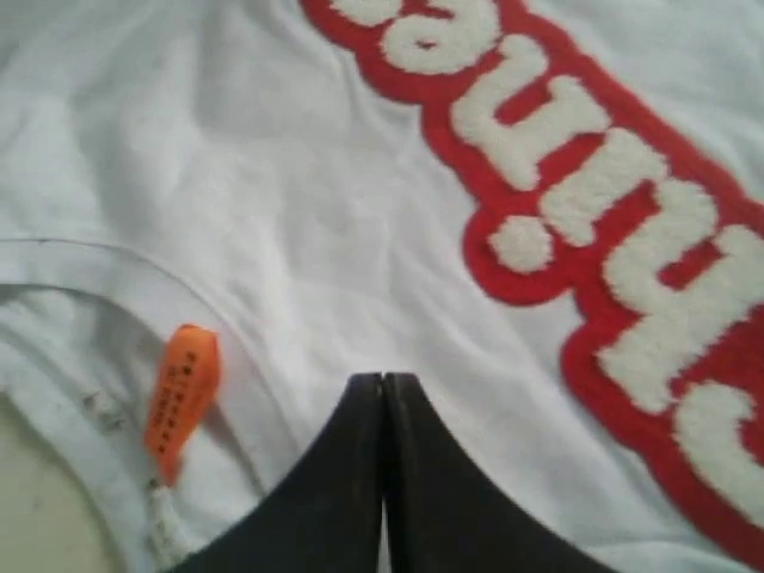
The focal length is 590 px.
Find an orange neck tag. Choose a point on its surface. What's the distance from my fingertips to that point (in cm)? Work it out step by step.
Where the fingertips would meet: at (388, 416), depth ≈ 12.0 cm
Orange neck tag: at (189, 373), depth ≈ 17.2 cm
Forward = object depth − fingertip depth = 17.2 − 12.0 = 5.2 cm
Right of the fingertips ≈ -5.7 cm
Down from the fingertips ≈ 0.1 cm
Total distance = √(forward² + right² + down²) = √(5.2² + (-5.7)² + 0.1²) = 7.7 cm
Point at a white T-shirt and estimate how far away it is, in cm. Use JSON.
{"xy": [208, 170], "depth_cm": 23.5}
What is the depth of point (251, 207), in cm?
22.7
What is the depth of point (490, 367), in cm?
18.8
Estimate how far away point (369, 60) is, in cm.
23.4
